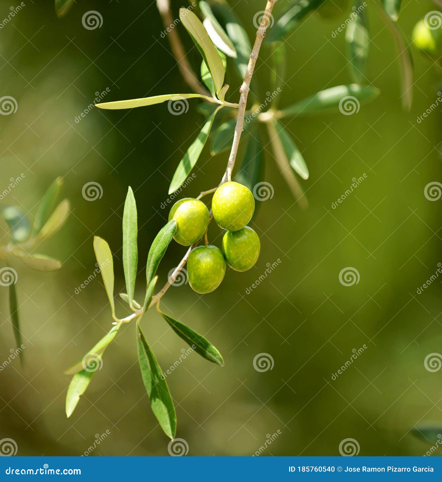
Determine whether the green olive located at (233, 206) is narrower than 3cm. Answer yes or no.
yes

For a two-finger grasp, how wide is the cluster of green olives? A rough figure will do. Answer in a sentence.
The real-world width of the cluster of green olives is close to 4cm.

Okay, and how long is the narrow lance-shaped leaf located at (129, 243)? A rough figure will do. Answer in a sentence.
At its longest, the narrow lance-shaped leaf located at (129, 243) measures roughly 5cm.

